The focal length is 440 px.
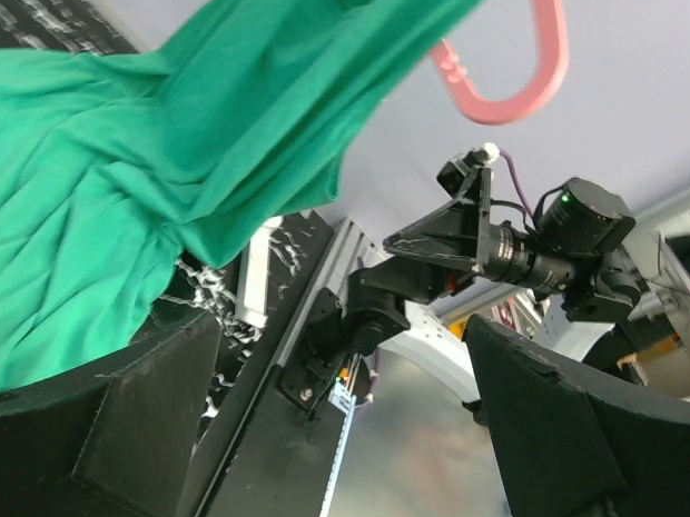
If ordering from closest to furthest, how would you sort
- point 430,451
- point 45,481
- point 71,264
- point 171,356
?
point 45,481, point 171,356, point 71,264, point 430,451

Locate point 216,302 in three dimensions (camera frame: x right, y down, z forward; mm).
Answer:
(-150, 52, 508)

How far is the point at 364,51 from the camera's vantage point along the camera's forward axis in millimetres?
388

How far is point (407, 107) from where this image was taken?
2.272 ft

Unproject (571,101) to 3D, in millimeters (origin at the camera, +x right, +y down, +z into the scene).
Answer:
(335, -232, 635)

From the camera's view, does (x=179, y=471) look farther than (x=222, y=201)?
No

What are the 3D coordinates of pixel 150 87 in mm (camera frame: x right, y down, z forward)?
(-246, -217, 551)

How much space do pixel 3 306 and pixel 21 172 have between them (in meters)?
0.137

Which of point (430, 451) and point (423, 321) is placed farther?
point (430, 451)

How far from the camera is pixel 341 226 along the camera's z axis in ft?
2.652

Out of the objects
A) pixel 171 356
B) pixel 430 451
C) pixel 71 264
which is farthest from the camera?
pixel 430 451

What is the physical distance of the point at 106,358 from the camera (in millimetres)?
97

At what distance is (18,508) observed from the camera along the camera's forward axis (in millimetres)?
62

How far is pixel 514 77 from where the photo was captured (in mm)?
634

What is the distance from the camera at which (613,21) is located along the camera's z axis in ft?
1.872

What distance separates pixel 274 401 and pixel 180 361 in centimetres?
40.4

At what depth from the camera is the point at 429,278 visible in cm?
46.3

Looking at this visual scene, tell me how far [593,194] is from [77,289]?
1.582 ft

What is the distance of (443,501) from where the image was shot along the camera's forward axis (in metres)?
0.607

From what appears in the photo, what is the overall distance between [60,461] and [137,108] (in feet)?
1.788

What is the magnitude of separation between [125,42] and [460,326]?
30.29 inches

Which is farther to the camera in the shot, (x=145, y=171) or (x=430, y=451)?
(x=430, y=451)

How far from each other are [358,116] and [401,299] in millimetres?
212
